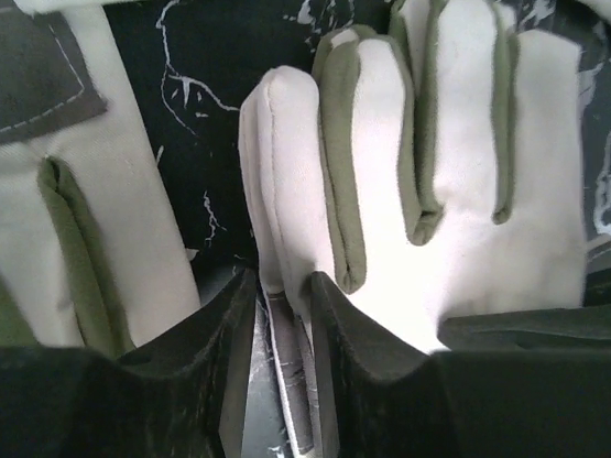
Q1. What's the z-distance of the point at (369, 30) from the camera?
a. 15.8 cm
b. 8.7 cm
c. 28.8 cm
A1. a

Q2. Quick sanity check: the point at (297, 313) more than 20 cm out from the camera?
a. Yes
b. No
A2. b

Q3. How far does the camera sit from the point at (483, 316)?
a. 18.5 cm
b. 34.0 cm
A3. a

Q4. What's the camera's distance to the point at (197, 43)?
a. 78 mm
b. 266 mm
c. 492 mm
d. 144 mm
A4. d

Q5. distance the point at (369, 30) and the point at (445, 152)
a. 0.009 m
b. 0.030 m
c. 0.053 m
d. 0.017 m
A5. c

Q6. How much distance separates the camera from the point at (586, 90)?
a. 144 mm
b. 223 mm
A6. b

